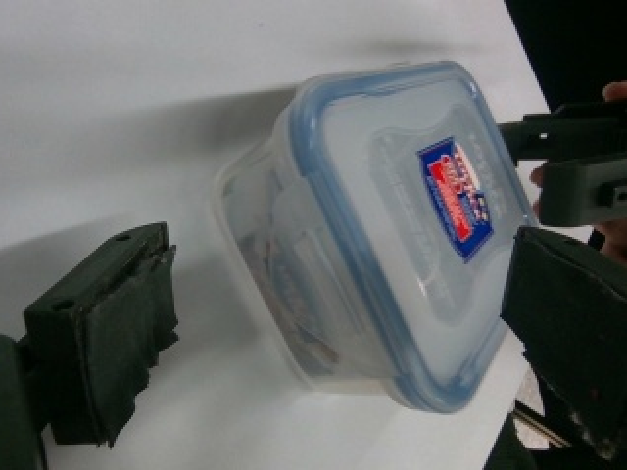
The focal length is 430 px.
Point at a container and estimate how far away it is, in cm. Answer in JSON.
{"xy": [373, 206], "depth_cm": 10.7}
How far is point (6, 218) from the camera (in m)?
0.10
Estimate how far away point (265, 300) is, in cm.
13.8
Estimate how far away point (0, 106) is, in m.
0.10
